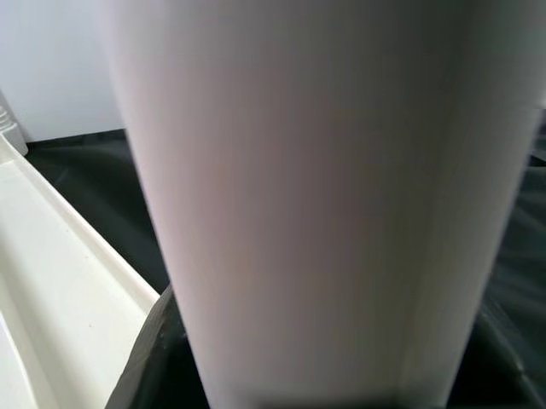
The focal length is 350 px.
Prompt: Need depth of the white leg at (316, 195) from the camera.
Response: 43 millimeters

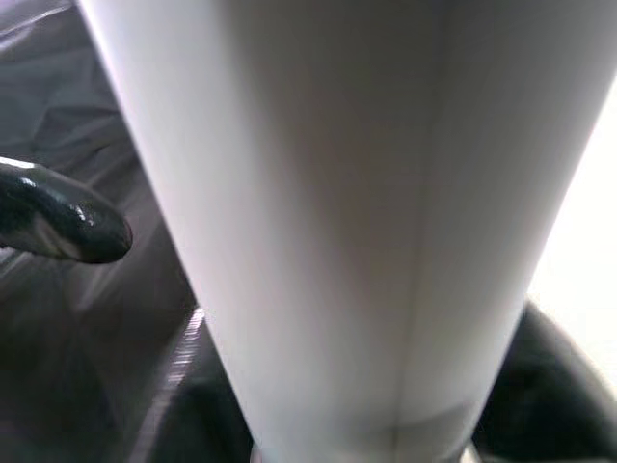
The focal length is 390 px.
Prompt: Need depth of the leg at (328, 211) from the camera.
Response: 44 millimeters

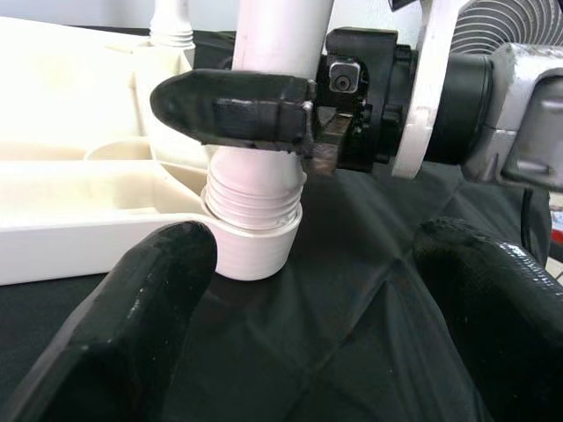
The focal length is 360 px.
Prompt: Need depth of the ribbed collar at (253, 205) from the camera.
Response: 164 millimeters

